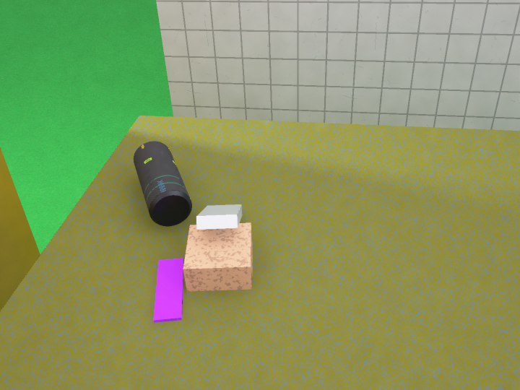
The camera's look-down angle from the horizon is 36°.
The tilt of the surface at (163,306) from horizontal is 0°.
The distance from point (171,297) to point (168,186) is 14.4 cm.
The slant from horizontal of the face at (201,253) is 0°.
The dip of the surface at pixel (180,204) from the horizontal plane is 90°.
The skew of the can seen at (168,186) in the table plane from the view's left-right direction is 71°.
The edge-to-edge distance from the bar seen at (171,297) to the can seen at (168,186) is 5.8 cm.
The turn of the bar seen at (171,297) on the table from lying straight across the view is 85°.
